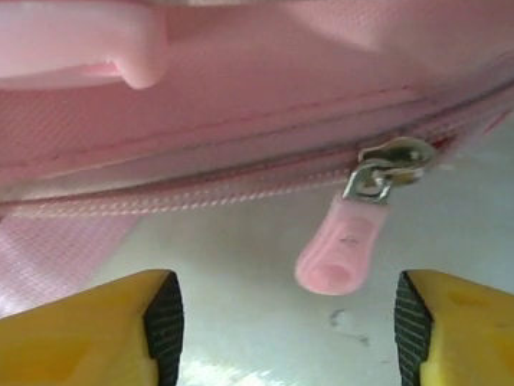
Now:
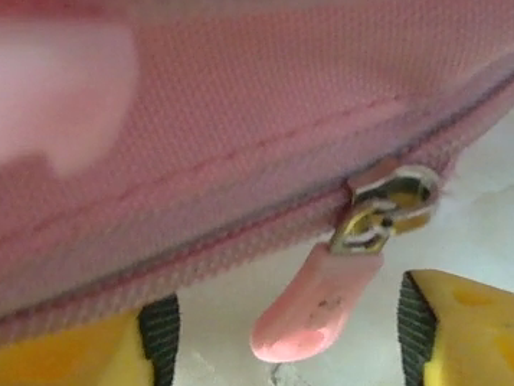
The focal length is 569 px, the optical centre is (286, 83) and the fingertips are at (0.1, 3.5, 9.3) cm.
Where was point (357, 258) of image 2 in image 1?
[367, 205]
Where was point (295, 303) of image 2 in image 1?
[325, 240]
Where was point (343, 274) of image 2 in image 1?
[357, 218]
